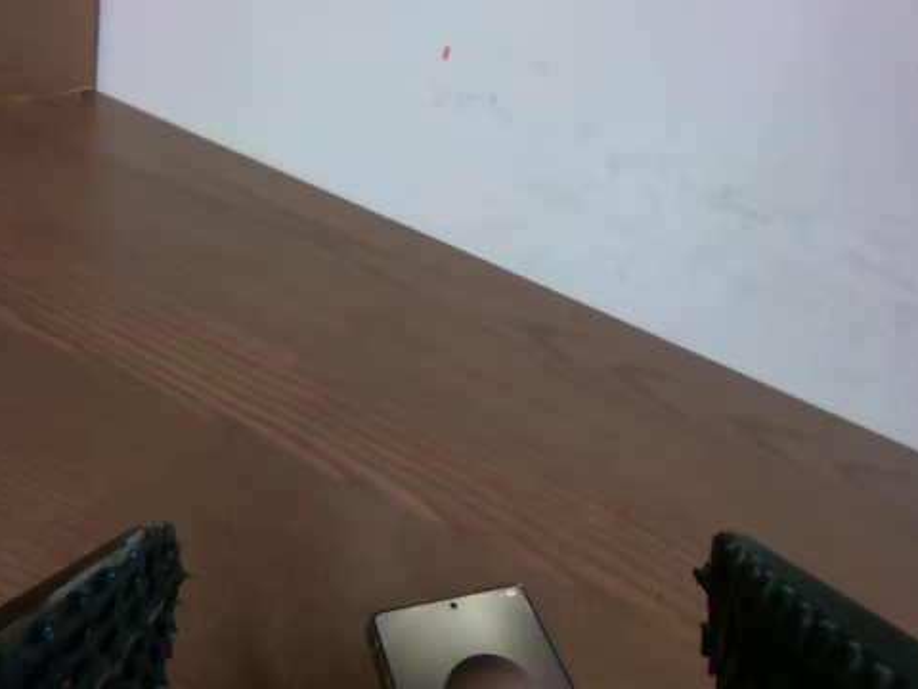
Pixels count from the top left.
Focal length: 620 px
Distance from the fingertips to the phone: 18.5 cm.
